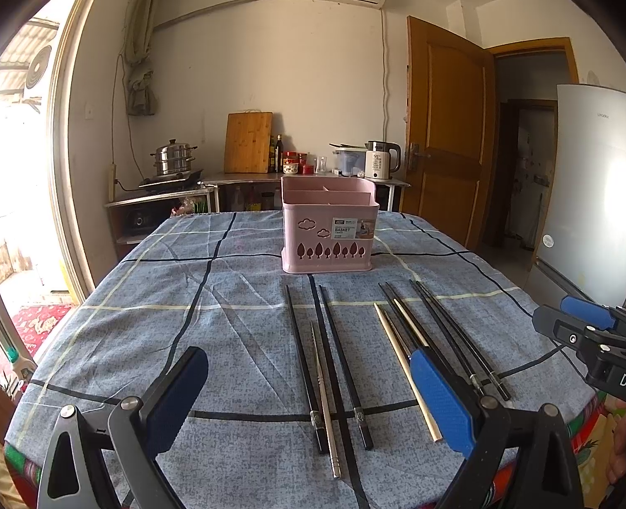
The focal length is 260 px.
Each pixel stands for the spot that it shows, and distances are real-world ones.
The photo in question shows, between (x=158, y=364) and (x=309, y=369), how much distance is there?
15.5 cm

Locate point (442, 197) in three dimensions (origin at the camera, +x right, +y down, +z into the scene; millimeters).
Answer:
(899, -410, 1590)

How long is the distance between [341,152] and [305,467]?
163.8 cm

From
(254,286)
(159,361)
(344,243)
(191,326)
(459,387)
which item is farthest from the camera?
(344,243)

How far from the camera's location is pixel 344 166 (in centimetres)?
158.8

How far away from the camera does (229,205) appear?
1.633 metres

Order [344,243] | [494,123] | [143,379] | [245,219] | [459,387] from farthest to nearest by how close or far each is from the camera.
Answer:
[494,123] > [245,219] > [344,243] > [143,379] > [459,387]

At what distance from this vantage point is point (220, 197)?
1.386 metres

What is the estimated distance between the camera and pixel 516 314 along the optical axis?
0.973 ft

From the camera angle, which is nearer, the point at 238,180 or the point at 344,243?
the point at 344,243

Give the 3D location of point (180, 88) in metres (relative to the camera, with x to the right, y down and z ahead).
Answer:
(-0.938, -1.231, 1.369)

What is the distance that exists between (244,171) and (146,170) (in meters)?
0.785

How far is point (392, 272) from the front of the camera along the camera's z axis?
1.318 feet

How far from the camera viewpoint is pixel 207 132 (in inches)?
61.18

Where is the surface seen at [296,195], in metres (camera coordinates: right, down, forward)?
(-0.026, -0.094, 0.399)

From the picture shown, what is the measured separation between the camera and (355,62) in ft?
4.807

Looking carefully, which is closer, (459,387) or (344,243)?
(459,387)

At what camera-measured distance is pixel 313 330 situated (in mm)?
275

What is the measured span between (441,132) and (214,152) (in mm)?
1553

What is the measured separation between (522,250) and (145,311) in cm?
410.8

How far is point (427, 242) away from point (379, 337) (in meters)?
0.359

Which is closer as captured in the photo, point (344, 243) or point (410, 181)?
point (344, 243)

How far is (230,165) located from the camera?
161.1cm
